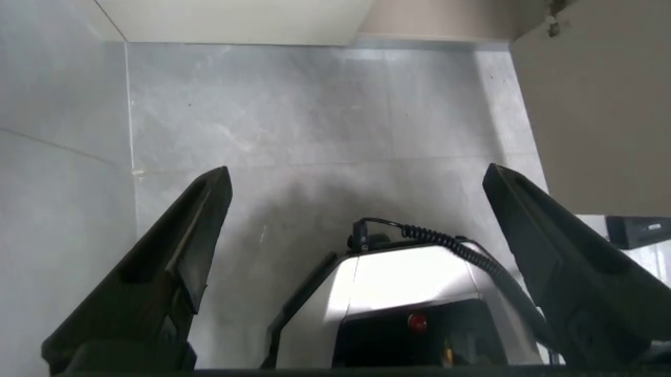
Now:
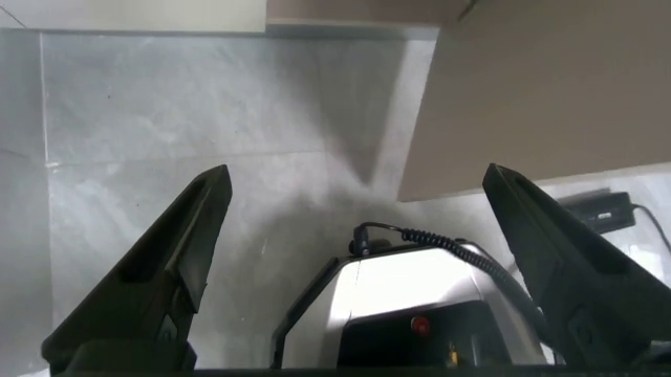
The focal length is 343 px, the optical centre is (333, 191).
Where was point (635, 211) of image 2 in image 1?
out of view
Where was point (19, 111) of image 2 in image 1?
[115, 122]
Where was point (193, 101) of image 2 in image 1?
[269, 110]
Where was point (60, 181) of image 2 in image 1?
[145, 189]
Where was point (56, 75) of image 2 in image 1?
[140, 84]
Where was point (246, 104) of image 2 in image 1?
[320, 114]
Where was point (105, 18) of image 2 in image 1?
[205, 33]
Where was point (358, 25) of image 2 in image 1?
[436, 41]
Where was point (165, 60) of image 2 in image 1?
[242, 69]
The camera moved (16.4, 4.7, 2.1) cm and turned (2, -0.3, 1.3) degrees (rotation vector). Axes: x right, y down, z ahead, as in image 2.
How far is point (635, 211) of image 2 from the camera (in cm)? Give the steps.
Match in image 1: out of view, so can't triangulate
Estimated depth ≈ 97.2 cm
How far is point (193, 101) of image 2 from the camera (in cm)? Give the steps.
Match in image 1: (269, 110)
Lens distortion: small
Without the rotation = (269, 110) rotated by (-2, 0.3, -1.3) degrees = (270, 124)
Parallax in x = 270 − 193 = 77 px
Pixels from centre = 270 − 333 = -63 px
Depth = (focal length × move right − pixels from centre × move ahead) ÷ parallax = (343 × 16.4 − (-63) × 2.1) ÷ 77 = (5625.2 − (-132.3)) ÷ 77 = 5757.5 ÷ 77 = 74.8 cm
